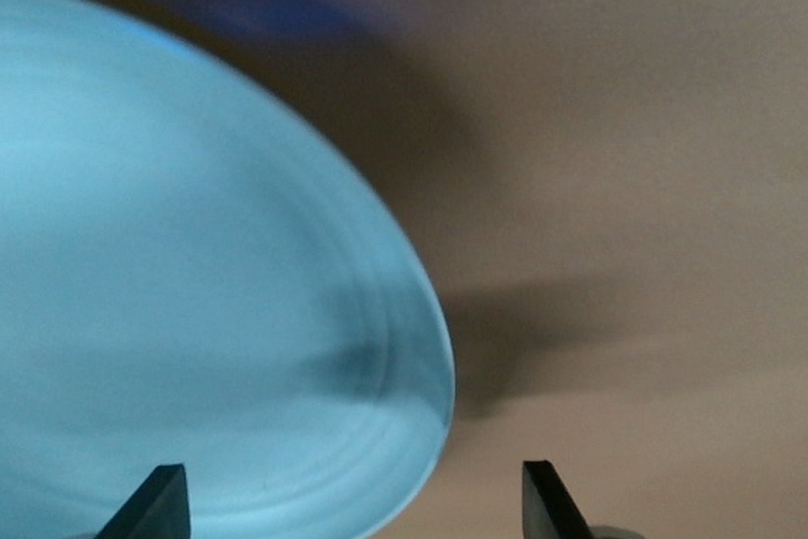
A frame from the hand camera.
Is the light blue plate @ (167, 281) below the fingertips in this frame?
no
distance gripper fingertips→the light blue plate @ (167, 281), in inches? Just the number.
3.0
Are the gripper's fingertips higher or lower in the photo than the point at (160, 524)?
higher
